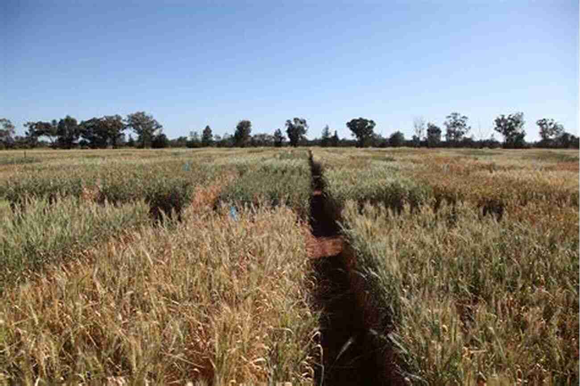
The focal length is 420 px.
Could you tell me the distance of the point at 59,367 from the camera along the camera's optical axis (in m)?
2.08

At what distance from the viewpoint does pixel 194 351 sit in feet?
8.06

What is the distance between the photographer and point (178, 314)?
9.27 feet

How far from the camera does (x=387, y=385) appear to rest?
10.0 feet

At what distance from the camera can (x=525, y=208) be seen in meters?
6.23

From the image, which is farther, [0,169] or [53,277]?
[0,169]

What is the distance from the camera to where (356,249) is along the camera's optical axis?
4688mm

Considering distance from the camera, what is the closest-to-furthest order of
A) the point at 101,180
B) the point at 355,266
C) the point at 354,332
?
the point at 354,332
the point at 355,266
the point at 101,180

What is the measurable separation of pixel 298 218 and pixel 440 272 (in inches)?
190

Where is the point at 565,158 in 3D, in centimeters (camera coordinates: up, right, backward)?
(266, 2085, -3200)

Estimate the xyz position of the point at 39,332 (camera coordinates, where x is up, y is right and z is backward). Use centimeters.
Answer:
(-80, -143, -241)

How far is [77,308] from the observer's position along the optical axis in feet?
8.66

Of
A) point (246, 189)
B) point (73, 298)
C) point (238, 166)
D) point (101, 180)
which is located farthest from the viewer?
point (238, 166)

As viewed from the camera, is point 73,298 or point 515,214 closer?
point 73,298

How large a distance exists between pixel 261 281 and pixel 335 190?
623 cm

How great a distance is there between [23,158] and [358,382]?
3697cm

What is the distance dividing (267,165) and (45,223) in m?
14.0

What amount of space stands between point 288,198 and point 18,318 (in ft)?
21.0

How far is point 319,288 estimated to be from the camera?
15.5 feet

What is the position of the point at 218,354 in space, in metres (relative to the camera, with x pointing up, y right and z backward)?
(-0.86, -0.38, -2.26)

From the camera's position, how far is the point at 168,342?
240 centimetres

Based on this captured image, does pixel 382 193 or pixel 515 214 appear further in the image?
pixel 382 193

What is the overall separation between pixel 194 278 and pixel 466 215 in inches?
175
